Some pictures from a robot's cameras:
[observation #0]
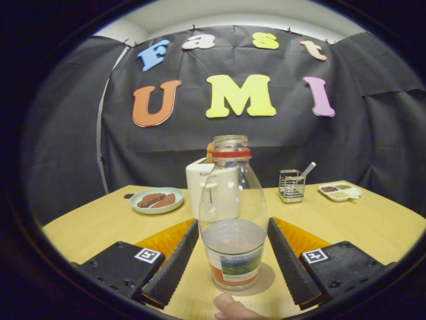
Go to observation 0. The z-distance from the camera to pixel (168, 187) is seventy-two centimetres.
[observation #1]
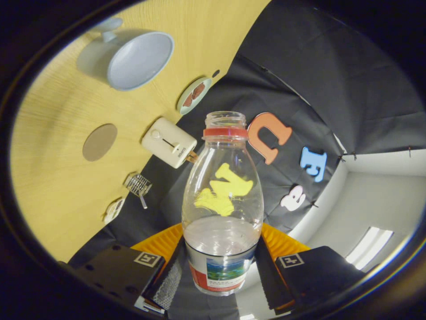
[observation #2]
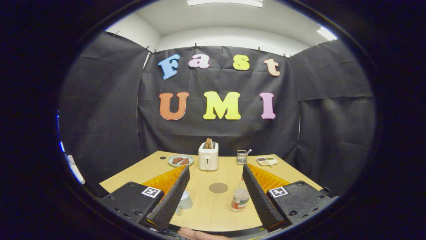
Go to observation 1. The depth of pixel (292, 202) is one hundred five centimetres.
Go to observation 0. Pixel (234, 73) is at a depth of sixty-six centimetres.
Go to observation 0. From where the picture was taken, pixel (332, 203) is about thirty centimetres away.
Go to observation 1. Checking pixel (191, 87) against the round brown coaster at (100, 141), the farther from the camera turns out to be pixel (191, 87).
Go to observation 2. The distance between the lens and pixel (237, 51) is one hundred one centimetres.
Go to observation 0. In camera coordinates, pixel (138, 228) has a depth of twenty-eight centimetres.
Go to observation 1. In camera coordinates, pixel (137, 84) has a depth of thirteen centimetres.
